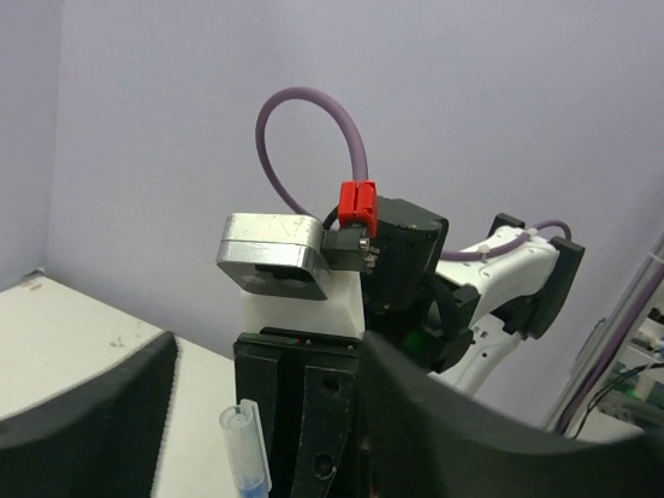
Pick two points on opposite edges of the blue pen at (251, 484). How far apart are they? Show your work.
Physical size ≈ 1.5 cm
Edge pixels: (235, 487), (270, 481)
Size in pixels = √((270 − 235)² + (487 − 481)²) = 36 px
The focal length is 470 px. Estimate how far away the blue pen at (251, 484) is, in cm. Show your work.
Distance from the camera = focal length × physical size ÷ size in pixels = 470 × 1.5 ÷ 36 = 19.6 cm
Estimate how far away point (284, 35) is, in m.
0.727
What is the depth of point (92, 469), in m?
0.082
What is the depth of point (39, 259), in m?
1.000
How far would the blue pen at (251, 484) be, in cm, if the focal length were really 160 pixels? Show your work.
Distance from the camera = focal length × physical size ÷ size in pixels = 160 × 1.5 ÷ 36 = 6.7 cm
